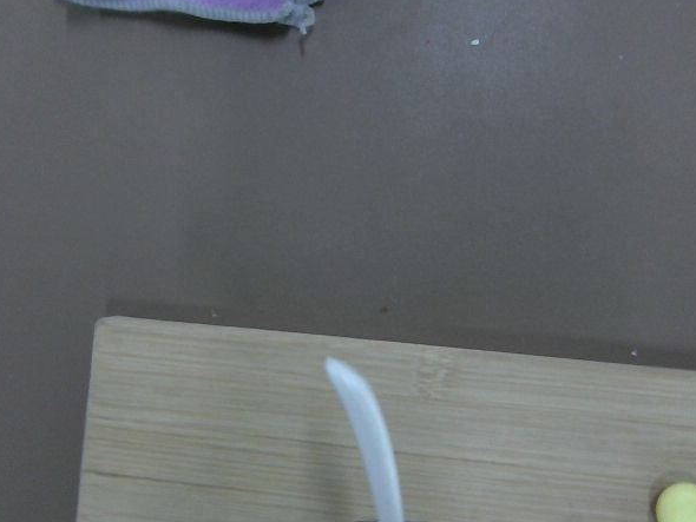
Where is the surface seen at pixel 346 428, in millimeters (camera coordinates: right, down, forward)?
(-1, 67, 219)

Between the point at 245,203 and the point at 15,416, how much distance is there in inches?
5.60

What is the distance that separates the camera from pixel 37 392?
0.24 m

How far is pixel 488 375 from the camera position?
218 millimetres

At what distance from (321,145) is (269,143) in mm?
23

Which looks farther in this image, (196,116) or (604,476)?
(196,116)

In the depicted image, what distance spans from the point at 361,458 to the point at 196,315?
0.09 metres

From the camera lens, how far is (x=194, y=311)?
0.24m

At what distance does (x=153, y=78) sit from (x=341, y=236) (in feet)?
0.37

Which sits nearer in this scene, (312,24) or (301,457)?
(301,457)

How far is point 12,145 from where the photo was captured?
24.9 cm

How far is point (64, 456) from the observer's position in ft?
0.80

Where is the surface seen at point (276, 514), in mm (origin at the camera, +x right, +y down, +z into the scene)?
(-29, 102, 219)

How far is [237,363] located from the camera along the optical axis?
0.728ft

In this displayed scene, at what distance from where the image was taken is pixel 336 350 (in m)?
0.22

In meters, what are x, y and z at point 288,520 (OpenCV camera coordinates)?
(-0.024, 0.104, 0.219)

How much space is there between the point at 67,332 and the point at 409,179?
0.17 metres

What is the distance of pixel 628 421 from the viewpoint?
214 mm

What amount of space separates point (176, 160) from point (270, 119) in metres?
0.05

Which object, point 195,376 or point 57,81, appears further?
point 57,81

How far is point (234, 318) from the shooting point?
0.24m
